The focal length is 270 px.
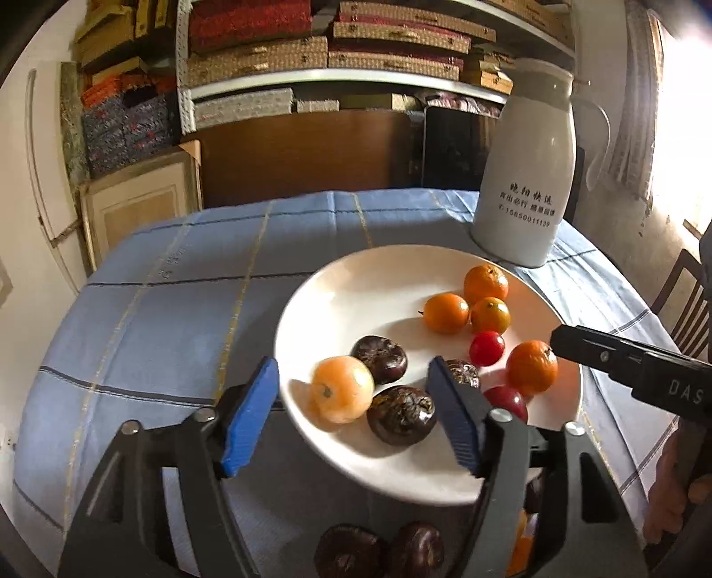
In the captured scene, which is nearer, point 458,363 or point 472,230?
point 458,363

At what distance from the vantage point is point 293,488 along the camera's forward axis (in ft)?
0.459

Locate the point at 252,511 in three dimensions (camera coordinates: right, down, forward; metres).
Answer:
(-0.063, 0.139, 0.124)

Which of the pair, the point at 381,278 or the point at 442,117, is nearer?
the point at 381,278

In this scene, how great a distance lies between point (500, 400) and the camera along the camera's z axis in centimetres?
14.1

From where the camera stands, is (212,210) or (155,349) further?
(212,210)

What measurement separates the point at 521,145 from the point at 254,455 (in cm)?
42.4

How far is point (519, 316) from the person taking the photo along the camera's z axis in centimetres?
24.1

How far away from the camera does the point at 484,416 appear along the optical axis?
74 mm

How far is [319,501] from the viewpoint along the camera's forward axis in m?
0.134

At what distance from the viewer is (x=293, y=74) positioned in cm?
74.4

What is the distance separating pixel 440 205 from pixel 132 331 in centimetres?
52.0

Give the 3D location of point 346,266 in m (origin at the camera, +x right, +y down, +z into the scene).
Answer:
(-0.005, -0.026, 0.270)

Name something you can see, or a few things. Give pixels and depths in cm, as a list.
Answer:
- blue checked worktop (178, 285): 29.4 cm

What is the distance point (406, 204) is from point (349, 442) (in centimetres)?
42.2

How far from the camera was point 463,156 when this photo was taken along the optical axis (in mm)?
956

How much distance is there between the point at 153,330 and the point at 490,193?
0.453 metres

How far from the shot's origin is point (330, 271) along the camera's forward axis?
259 millimetres
